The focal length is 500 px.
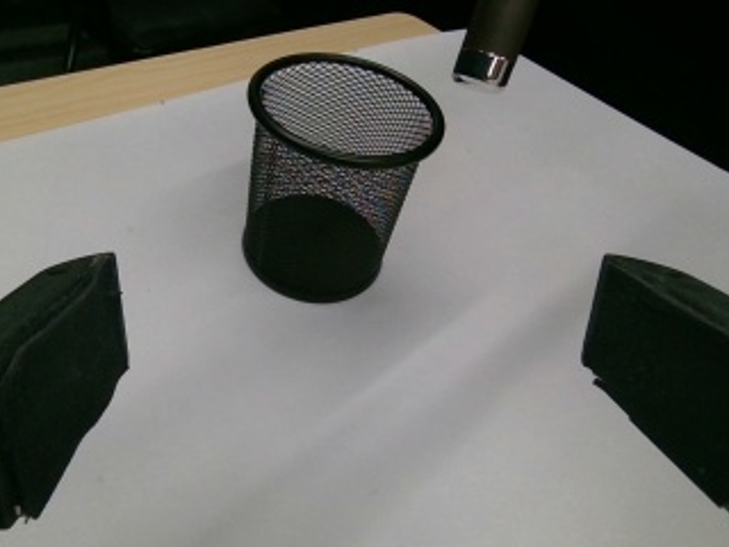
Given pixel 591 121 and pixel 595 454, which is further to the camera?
pixel 591 121

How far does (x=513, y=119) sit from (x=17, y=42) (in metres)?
1.729

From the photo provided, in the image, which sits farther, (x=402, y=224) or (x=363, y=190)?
(x=402, y=224)

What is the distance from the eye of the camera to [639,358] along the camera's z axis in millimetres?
87

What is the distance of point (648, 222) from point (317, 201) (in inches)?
11.76

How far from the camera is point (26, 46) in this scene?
1483mm

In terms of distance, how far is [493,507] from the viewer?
0.221 metres

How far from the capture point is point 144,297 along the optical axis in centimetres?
24.7

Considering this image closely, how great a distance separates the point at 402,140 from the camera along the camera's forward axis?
26.1 cm

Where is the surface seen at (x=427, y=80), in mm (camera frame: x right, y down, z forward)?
(58, -181, 470)

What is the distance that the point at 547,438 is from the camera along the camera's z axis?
0.824 feet

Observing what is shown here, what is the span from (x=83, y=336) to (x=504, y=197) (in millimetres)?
345

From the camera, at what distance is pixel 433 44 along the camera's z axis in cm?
52.9

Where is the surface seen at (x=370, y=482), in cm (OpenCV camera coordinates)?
(0.2, 9.0, 21.5)

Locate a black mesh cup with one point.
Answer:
(342, 172)

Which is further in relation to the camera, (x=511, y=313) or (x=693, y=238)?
(x=693, y=238)

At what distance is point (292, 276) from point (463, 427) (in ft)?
0.372

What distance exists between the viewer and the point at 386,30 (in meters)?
0.578
